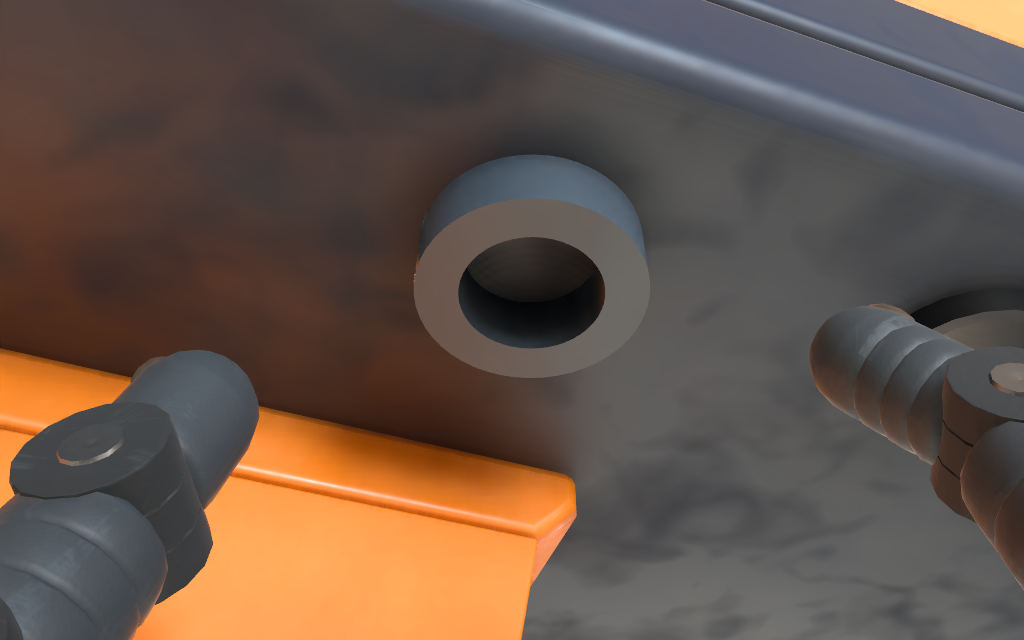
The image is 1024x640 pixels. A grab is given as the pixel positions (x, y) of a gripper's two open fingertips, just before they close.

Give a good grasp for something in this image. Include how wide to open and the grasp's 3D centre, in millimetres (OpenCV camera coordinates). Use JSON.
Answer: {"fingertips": [[369, 260], [693, 255]], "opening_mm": 69, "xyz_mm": [4, -13, 196]}

